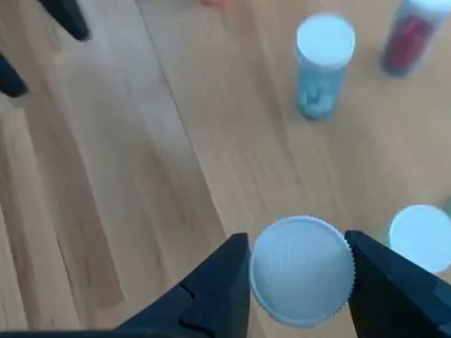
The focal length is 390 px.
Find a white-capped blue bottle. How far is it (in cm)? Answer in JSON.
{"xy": [324, 33], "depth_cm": 17.7}
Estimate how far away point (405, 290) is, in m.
0.07
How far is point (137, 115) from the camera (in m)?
0.40
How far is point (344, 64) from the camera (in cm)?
17.9
